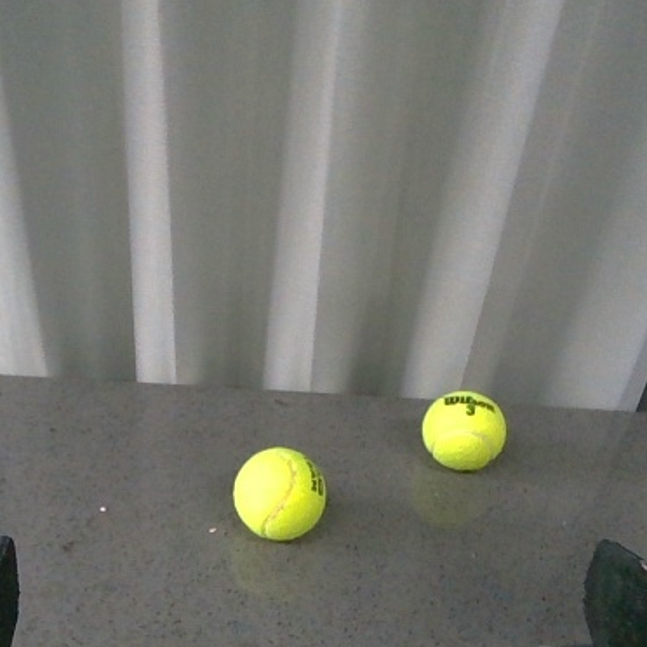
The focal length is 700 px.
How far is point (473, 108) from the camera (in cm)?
57.6
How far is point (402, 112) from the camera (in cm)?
58.4
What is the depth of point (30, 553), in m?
0.491
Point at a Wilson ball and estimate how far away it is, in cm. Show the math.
Location: (277, 486)
Edges: (246, 461), (312, 527)
Span in the image = √((312 - 246)² + (527 - 461)²) = 93 px
Physical span ≈ 6.8 cm
Depth = focal length × physical span / span in the image = 700 × 6.8 / 93 = 51.2 cm
